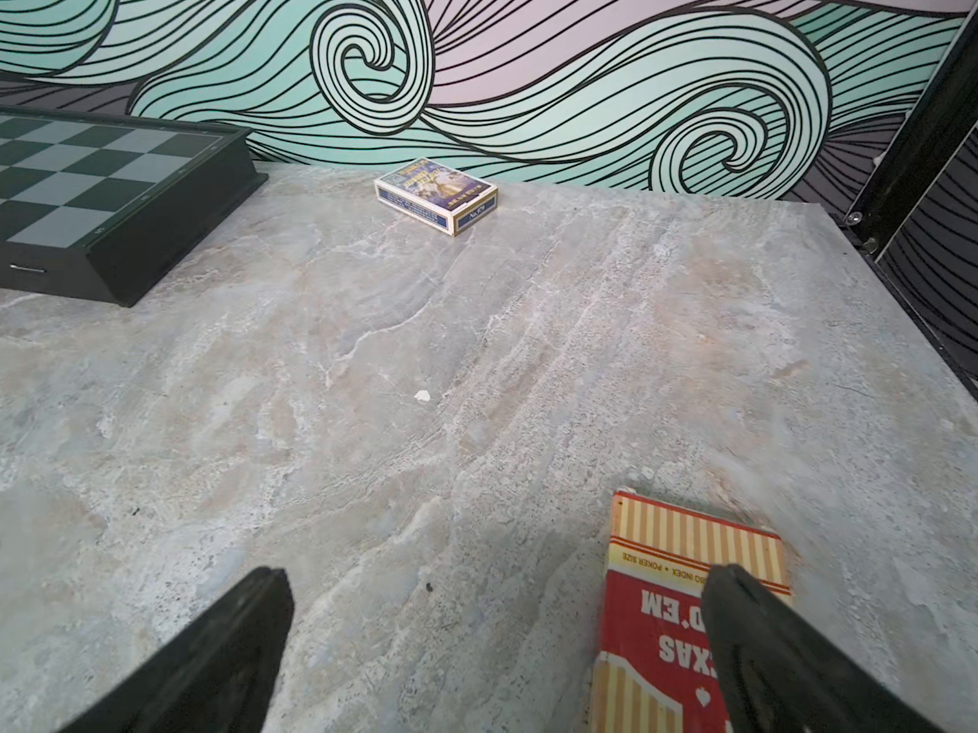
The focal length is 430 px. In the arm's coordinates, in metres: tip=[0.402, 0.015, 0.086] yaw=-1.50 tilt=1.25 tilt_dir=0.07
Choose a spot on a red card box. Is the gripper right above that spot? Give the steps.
Red card box: at (654, 563)
Going straight down, the gripper lands at: (483, 671)
Gap right in the image ≈ 0.063 m
Gap up in the image ≈ 0.030 m
Image right, in the arm's axes = (cos(yaw), sin(yaw)) = (cos(-1.50), sin(-1.50)) = (0.071, -0.997)
Image up, in the arm's axes = (-sin(yaw), cos(yaw)) = (0.997, 0.071)
Move = gap right × image right + gap up × image up = 0.063 × (0.071, -0.997) + 0.030 × (0.997, 0.071) = (0.034, -0.061) m
Goal = tip + move = (0.402, 0.015) + (0.034, -0.061) = (0.436, -0.046) m
Length of the move = √(0.034² + (-0.061)²) = 0.070 m
Lined up (within 0.02 m)? 0.070 ≥ 0.02, so no
